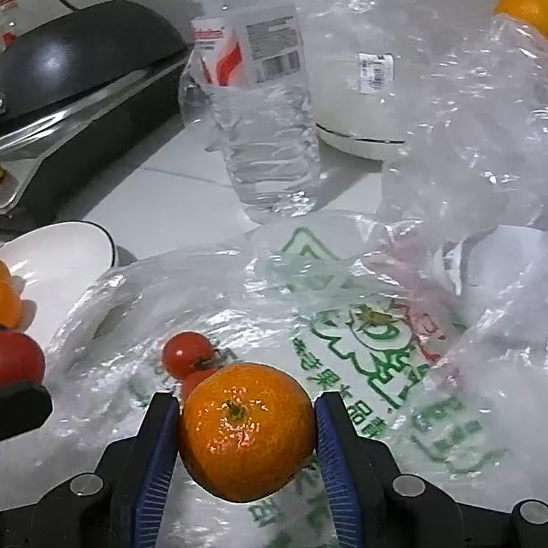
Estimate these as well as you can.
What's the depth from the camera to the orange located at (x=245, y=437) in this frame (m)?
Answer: 0.103m.
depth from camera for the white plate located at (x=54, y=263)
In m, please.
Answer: 0.337m.
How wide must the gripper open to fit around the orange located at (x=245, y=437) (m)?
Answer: 0.038m.
